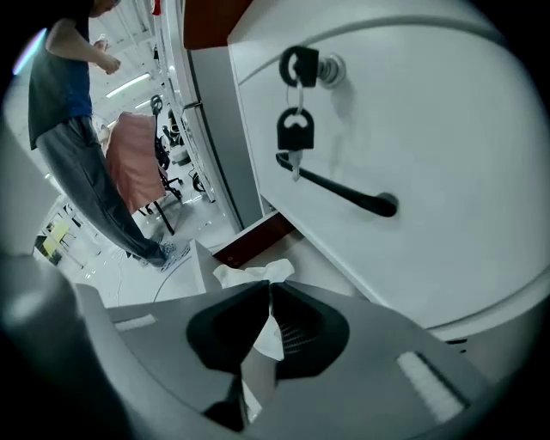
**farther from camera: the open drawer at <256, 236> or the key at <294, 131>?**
The open drawer is deeper.

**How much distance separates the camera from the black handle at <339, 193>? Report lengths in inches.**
Its depth is about 2.8 inches.

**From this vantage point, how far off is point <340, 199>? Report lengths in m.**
Depth: 0.094 meters.

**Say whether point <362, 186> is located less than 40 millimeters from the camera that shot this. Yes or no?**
no

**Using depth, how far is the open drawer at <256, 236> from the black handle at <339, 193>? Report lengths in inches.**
I get 9.8 inches.

